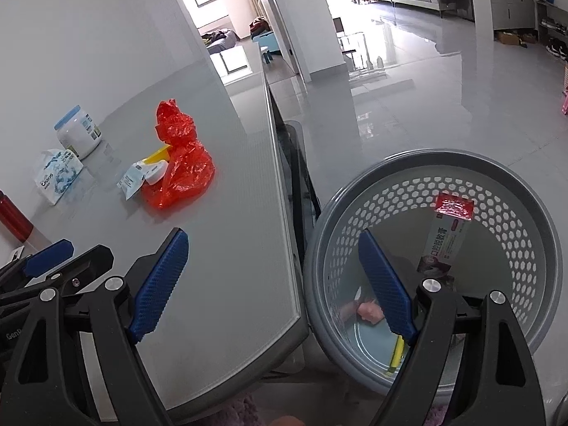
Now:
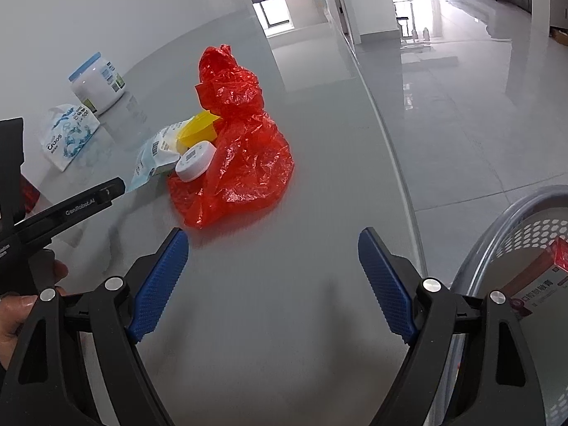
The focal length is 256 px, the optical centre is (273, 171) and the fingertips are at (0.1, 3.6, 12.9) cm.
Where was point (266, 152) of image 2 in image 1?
[198, 163]
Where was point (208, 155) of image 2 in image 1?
[164, 167]
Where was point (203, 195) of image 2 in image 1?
[162, 190]
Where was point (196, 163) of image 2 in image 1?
[157, 172]
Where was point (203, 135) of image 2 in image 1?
[161, 157]
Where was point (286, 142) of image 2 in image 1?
[209, 156]
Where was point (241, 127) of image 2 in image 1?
[183, 149]
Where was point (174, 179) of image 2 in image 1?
[145, 184]
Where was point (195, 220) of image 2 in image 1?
[158, 204]
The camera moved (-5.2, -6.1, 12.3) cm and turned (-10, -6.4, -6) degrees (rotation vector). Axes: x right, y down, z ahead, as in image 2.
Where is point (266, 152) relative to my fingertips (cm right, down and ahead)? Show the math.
In image 1: (198, 163)
Lens distortion: small
With the camera's turn undone = (198, 163) rotated by (10, 6.4, 6) degrees = (230, 112)
Disparity in y = 112 - 152 = -40 px
Pixels from centre = 112 - 171 = -59 px
Depth = (focal length · move down - pixels from centre · move ahead) / disparity = (256 · (-6.1) - (-59) · 12.3) / (-40) = (-1561.6 - (-725.7)) / (-40) = -835.9 / (-40) = 20.9 cm
Right of the camera = (x - centre x) · depth / focal length = (266 - 273) · 20.9 / 256 = -0.6 cm
Down from the camera = (y - centre y) · depth / focal length = (152 - 171) · 20.9 / 256 = -1.6 cm
From the fingertips = (right, down, depth) - fingertips = (-0.6, -1.6, 20.9) - (0.1, 3.6, 12.9) = (-0.7, -5.2, 8.0) cm
If I closed now, would that point be between the fingertips? no
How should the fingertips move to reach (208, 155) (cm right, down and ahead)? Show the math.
In image 1: (164, 167)
Lens distortion: small
With the camera's turn undone = (164, 167) rotated by (10, 6.4, 6) degrees = (198, 113)
Disparity in y = 113 - 155 = -42 px
Pixels from centre = 113 - 171 = -58 px
Depth = (focal length · move down - pixels from centre · move ahead) / disparity = (256 · (-6.1) - (-58) · 12.3) / (-42) = (-1561.6 - (-713.4)) / (-42) = -848.2 / (-42) = 20.2 cm
Right of the camera = (x - centre x) · depth / focal length = (208 - 273) · 20.2 / 256 = -5.1 cm
Down from the camera = (y - centre y) · depth / focal length = (155 - 171) · 20.2 / 256 = -1.3 cm
From the fingertips = (right, down, depth) - fingertips = (-5.1, -1.3, 20.2) - (0.1, 3.6, 12.9) = (-5.2, -4.9, 7.3) cm
If I closed now, would that point be between the fingertips? no
